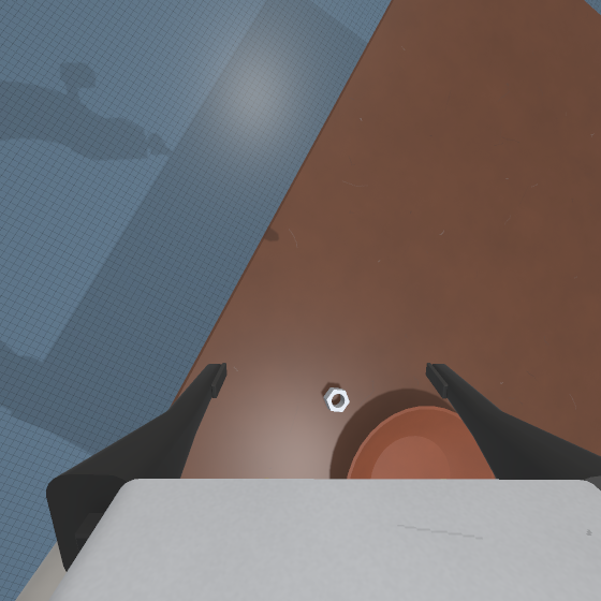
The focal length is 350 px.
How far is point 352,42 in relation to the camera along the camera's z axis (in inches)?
41.96

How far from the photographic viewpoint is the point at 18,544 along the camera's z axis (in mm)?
802

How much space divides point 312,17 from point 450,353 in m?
1.135

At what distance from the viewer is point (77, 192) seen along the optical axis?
34.04 inches

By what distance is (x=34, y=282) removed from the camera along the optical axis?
834 mm

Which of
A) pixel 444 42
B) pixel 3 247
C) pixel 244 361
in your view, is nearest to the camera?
pixel 244 361

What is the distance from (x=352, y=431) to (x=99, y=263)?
80.4cm

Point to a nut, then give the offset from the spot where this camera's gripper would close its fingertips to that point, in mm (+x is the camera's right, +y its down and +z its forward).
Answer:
(341,402), offset (27, 64, 166)

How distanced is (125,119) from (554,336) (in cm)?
103.1

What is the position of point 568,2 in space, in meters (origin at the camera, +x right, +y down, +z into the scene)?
(0.321, -0.357, 0.417)

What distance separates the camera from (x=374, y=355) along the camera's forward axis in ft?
1.100

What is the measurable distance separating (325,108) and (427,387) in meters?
0.952

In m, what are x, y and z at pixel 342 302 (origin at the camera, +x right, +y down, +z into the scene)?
(0.040, 0.002, 0.330)

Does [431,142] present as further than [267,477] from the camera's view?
Yes

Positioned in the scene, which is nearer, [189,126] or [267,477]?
[267,477]

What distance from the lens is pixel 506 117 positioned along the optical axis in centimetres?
38.7

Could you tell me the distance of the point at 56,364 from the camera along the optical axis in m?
0.836

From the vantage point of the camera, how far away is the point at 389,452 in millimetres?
330
